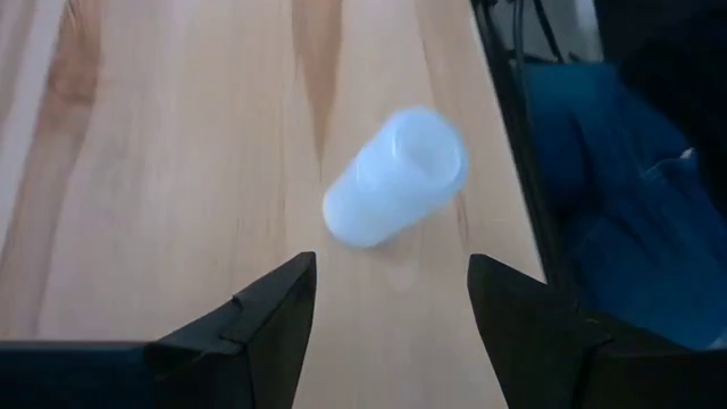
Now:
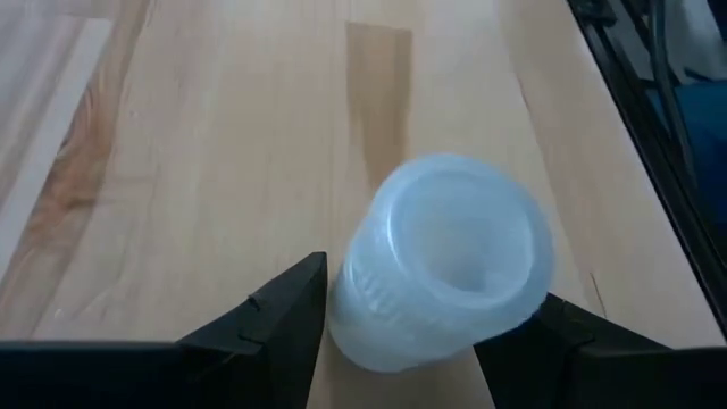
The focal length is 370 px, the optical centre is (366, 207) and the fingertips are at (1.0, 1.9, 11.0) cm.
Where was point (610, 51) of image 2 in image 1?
[489, 25]
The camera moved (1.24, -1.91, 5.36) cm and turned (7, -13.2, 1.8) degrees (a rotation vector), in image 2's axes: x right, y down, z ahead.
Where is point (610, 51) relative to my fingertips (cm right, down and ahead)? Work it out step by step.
In image 1: (489, 25)
Lens distortion: small, but the shift is too small to rely on once the turn is undone
Depth by eye ≈ 19.5 cm
Right of the camera ≈ 13.1 cm
Down from the camera ≈ -8.3 cm
Offset = (right, down, depth) − fingertips = (13.1, -8.3, 19.5) − (1.0, 1.9, 11.0) = (12.1, -10.2, 8.5) cm
If I closed now, would that point be between the fingertips? no
